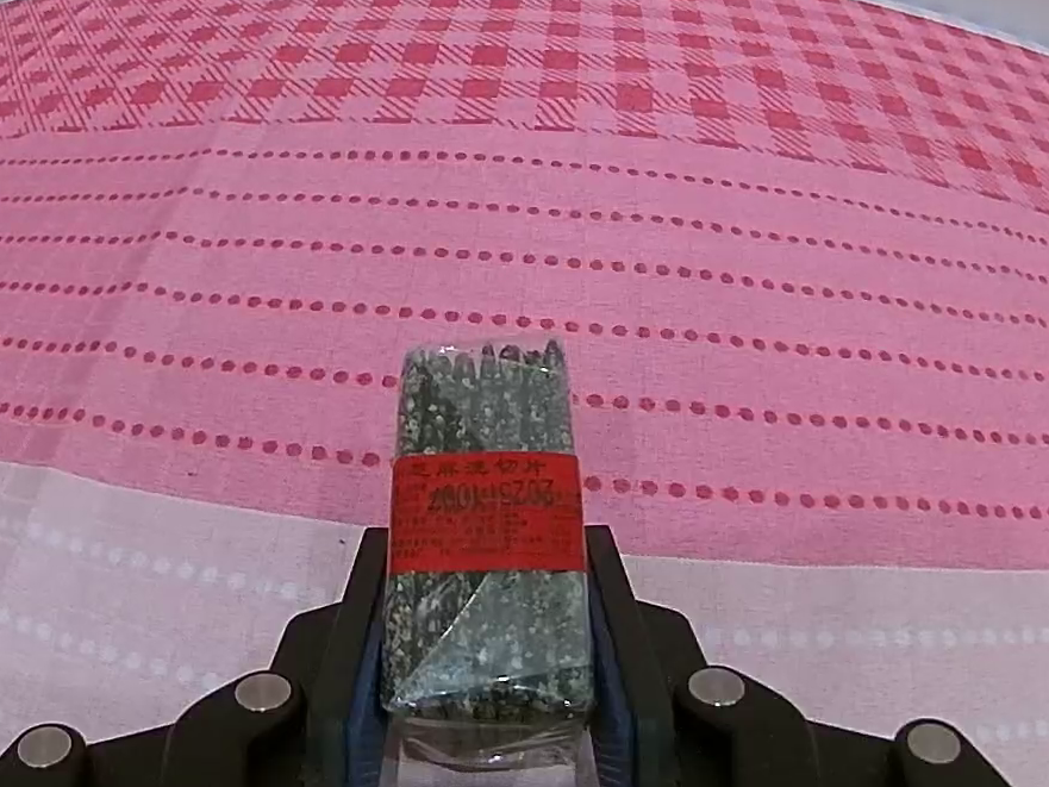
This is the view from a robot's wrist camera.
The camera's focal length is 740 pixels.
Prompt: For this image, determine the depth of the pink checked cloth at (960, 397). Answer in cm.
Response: 14.9 centimeters

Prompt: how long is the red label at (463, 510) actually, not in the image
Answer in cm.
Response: 2.6 centimeters

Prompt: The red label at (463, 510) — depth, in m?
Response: 0.098 meters

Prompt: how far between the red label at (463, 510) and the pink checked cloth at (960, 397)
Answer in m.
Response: 0.128 meters

